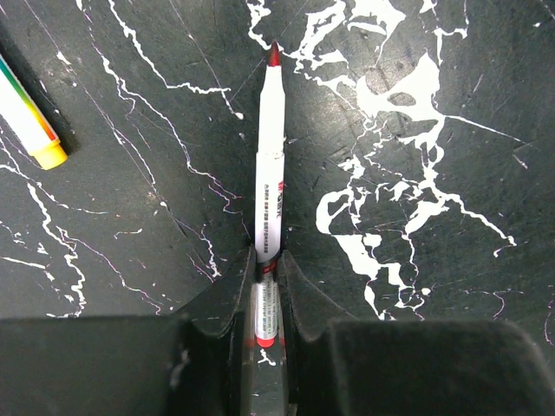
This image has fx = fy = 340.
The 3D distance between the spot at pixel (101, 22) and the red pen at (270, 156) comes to 0.07 meters.
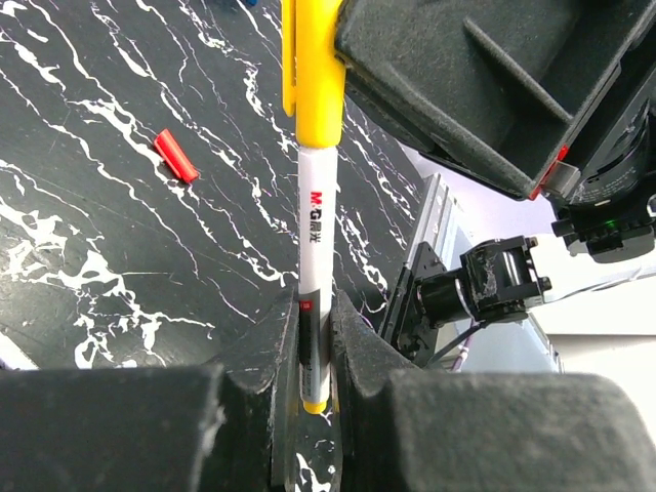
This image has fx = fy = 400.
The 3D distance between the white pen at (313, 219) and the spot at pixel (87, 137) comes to 0.23 meters.
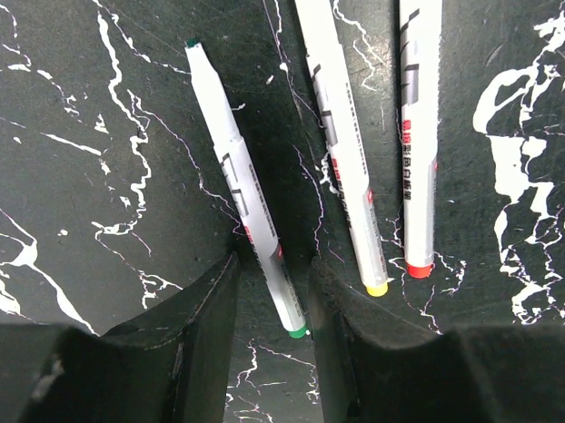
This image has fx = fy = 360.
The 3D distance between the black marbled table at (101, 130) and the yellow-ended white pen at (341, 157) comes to 0.08 meters.
